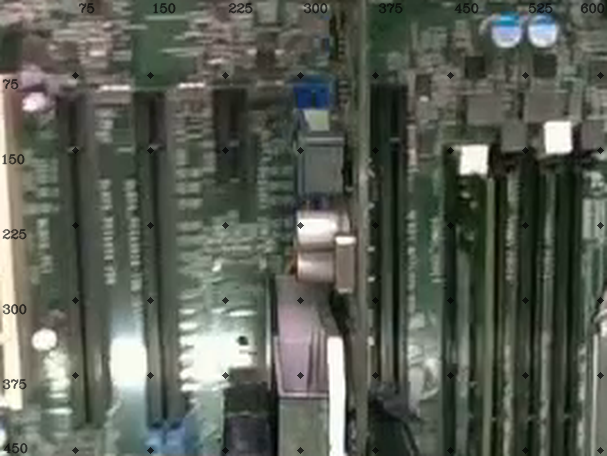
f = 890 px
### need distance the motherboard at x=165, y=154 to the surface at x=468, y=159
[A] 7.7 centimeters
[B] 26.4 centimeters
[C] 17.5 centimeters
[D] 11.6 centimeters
A

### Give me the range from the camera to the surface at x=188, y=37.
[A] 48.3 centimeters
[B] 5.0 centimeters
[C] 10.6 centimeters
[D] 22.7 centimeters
D

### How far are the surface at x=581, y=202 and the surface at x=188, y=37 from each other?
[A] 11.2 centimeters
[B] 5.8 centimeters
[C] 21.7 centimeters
A

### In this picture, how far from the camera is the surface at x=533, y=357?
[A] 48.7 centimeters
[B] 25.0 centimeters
B

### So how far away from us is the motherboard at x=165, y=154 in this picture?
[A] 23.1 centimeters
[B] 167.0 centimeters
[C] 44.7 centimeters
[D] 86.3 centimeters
A

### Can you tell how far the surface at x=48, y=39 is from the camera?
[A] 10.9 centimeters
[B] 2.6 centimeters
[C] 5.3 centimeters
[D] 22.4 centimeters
D

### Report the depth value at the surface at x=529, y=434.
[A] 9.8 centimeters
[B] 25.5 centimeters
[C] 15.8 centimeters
B

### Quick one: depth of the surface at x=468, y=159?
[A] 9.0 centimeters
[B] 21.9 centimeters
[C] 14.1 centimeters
B

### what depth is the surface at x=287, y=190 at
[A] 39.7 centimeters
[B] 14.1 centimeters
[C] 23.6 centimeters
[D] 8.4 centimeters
C

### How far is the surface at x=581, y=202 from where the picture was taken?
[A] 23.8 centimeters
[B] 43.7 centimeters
A

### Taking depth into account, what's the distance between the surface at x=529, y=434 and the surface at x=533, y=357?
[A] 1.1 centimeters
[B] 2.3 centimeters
B

